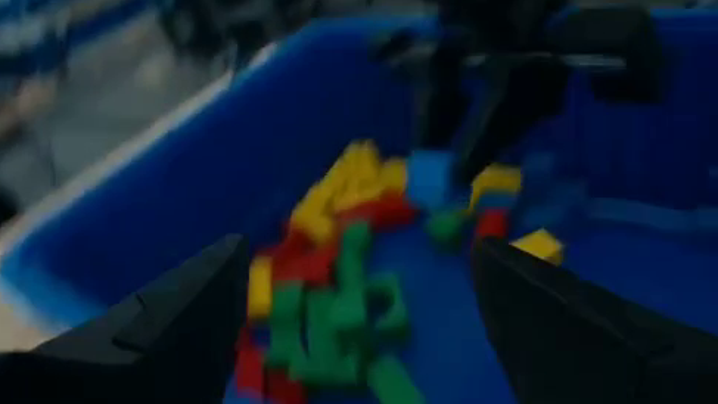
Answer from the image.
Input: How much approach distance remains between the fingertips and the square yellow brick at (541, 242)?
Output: 30.4 cm
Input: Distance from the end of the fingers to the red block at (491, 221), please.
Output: 41.9 cm
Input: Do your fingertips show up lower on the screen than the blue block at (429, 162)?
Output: yes
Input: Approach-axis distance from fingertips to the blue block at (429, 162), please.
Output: 18.4 cm
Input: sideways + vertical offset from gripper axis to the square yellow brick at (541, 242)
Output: 19.5 cm right and 16.0 cm down
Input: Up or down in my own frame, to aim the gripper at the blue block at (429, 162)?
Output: down
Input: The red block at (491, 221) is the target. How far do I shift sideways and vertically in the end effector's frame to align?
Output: 16.3 cm right and 16.2 cm down
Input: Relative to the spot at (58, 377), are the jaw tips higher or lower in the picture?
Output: higher
